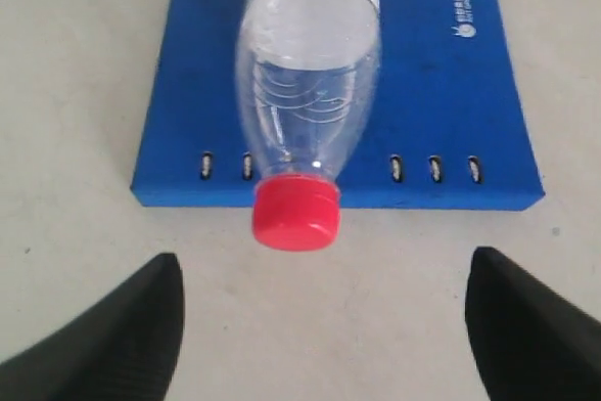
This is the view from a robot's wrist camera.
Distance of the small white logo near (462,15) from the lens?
28.6 cm
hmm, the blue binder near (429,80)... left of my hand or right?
right
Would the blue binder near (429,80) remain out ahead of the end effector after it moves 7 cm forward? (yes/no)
yes
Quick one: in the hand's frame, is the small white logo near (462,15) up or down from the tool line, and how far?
4.5 cm up
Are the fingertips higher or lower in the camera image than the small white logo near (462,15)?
lower
